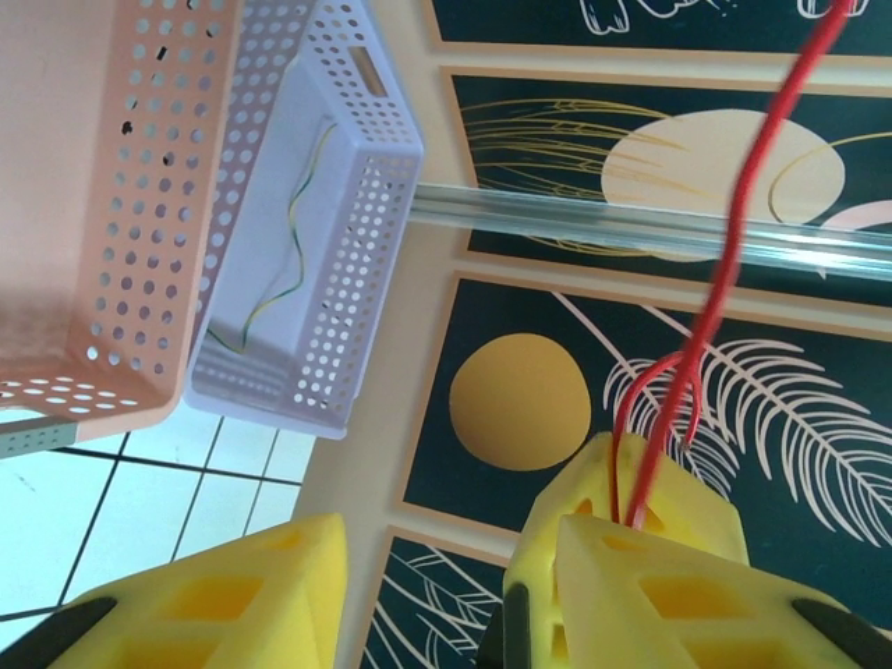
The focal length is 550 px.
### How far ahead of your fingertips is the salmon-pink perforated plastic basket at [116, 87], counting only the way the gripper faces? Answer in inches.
I'd say 11.1 in.

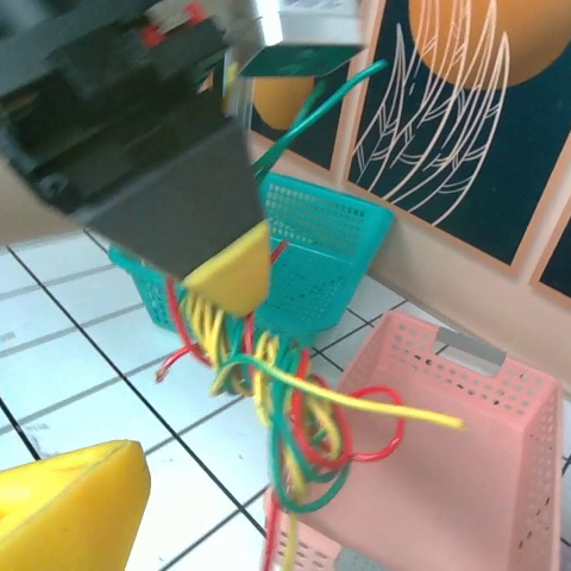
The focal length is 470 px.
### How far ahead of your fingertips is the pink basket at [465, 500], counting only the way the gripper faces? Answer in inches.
I'd say 9.8 in.

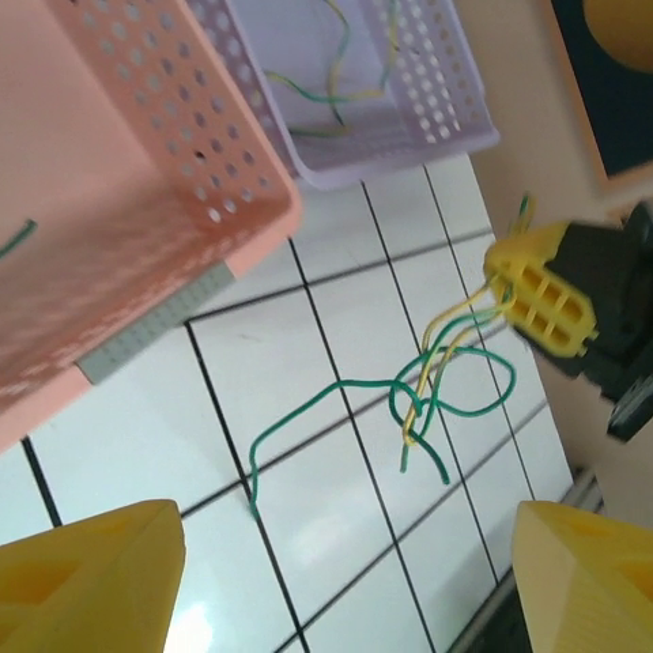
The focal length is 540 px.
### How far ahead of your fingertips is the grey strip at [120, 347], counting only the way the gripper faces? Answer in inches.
I'd say 4.3 in.

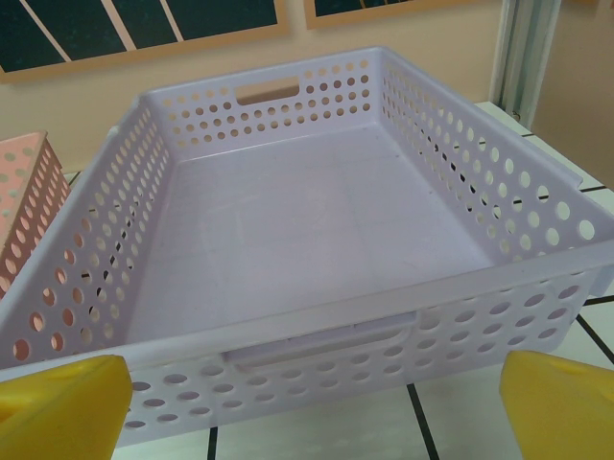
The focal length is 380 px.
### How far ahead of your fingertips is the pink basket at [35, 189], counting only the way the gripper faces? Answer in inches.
I'd say 7.1 in.

